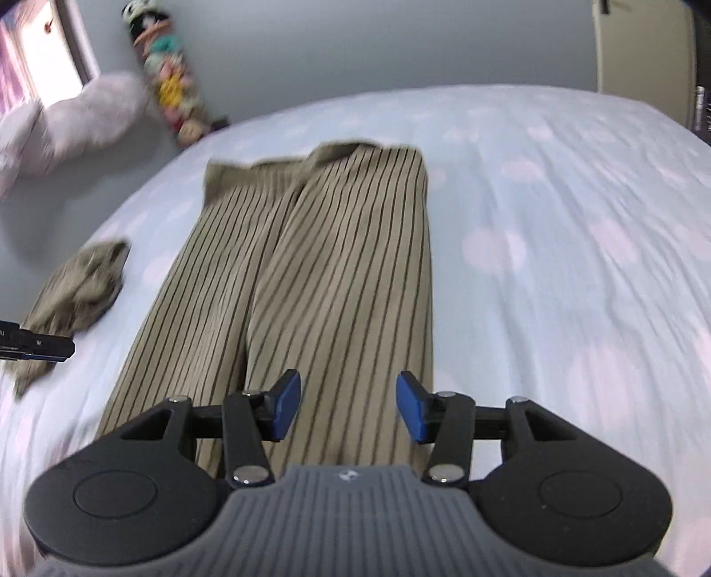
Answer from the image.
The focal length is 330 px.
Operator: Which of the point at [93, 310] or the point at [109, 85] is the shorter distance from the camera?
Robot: The point at [93, 310]
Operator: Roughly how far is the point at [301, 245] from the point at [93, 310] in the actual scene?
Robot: 33.9 centimetres
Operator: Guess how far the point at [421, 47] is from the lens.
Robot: 125.9 centimetres
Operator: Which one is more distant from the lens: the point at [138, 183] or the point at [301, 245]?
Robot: The point at [138, 183]
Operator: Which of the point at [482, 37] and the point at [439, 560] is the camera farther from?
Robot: The point at [482, 37]
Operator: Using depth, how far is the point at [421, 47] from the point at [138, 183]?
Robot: 166.4 centimetres
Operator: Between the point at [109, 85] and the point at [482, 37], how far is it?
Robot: 188.2 centimetres
